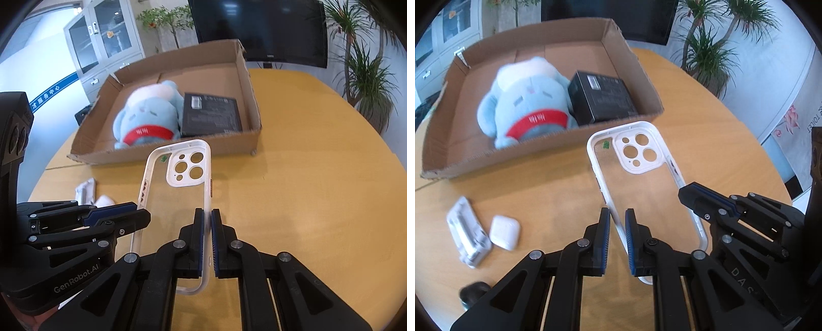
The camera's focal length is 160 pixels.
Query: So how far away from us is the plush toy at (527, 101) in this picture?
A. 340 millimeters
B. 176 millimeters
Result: B. 176 millimeters
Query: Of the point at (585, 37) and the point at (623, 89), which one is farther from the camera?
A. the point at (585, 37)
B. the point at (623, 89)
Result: A. the point at (585, 37)
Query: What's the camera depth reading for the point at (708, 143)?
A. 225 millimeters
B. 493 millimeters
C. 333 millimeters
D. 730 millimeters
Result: C. 333 millimeters
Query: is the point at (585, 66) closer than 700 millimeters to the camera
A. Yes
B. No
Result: A. Yes
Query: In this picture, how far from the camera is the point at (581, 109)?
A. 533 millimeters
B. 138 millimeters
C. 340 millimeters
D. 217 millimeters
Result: D. 217 millimeters
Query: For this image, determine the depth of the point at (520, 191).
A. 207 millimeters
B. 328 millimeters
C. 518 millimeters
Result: A. 207 millimeters
